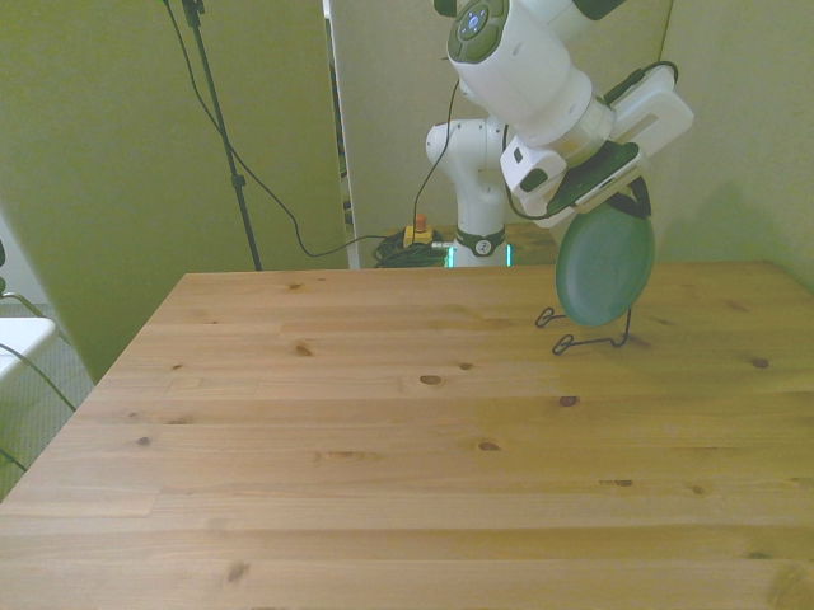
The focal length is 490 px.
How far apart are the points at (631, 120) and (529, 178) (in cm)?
11.5
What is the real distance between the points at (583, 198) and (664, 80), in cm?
14.4
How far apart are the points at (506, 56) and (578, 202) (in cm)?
22.5
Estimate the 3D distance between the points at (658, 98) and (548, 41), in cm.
14.2
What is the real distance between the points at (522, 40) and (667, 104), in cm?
18.6
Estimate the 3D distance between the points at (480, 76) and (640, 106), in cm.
18.0
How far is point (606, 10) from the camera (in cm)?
47.0
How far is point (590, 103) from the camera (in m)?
0.475
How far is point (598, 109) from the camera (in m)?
0.483
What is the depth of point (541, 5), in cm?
46.5
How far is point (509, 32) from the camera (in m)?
0.414
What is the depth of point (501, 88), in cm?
44.2
